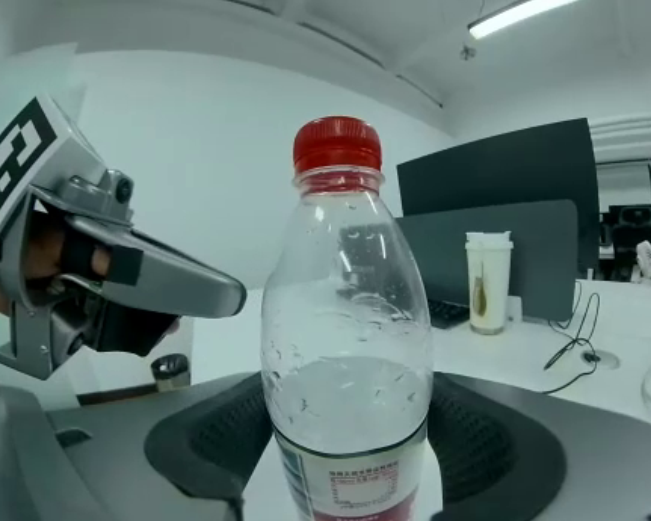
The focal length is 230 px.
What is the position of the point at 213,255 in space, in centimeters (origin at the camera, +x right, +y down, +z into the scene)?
(-74.2, -3.0, 146.4)

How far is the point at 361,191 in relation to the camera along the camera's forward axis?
71 millimetres

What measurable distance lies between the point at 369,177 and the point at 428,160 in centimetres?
73.8

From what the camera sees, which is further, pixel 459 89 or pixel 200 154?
pixel 459 89

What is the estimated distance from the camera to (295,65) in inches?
67.38

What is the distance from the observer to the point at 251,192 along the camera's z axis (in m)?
1.57

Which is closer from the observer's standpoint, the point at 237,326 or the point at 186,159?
the point at 237,326

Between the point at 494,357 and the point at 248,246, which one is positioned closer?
the point at 494,357

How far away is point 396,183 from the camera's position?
90.05 inches

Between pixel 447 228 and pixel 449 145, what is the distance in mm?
3229

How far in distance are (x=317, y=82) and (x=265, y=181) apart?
45.31 inches

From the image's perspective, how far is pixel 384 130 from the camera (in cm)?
222.0

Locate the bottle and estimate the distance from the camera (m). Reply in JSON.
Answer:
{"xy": [345, 355], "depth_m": 0.058}

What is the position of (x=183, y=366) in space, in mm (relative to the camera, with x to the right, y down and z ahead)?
(-878, 637, 1232)

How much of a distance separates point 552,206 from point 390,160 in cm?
218.4

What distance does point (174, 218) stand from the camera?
1338mm

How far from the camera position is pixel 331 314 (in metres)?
0.06

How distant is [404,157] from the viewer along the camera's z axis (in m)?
2.36
